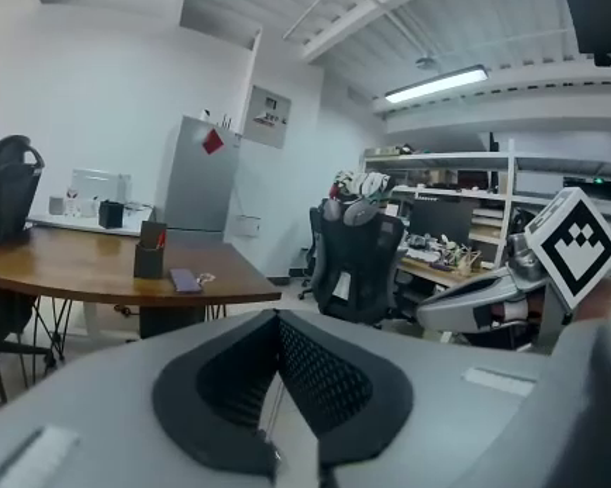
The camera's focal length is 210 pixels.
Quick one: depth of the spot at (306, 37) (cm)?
I'd estimate 176.6 cm.
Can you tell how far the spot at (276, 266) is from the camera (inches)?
About 100.7 in.
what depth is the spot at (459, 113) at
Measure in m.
Depth: 2.385 m.
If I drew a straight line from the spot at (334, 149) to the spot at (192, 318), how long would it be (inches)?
It's about 104.2 in.
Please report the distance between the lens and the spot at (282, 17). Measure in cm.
The camera is 145.7 cm from the spot at (282, 17).
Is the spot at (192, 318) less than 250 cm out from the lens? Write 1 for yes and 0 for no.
1
